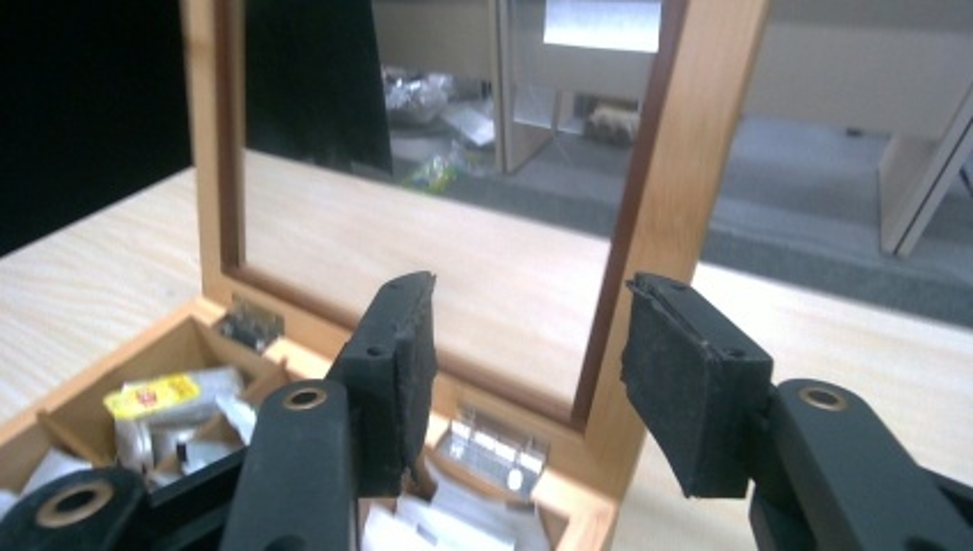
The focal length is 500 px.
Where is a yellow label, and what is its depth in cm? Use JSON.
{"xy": [164, 393], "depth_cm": 21.7}
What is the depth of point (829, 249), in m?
1.357
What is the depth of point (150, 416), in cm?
20.7
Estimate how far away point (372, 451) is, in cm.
7.3
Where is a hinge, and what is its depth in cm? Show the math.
Pixel: (251, 324)
Edge pixels: (243, 342), (259, 309)
Size in pixels = √((259 − 243)² + (342 − 309)²) = 37 px
Actual size ≈ 1.7 cm
Distance from the camera = focal length × actual size / size in pixels = 500 × 1.7 / 37 = 23.0 cm
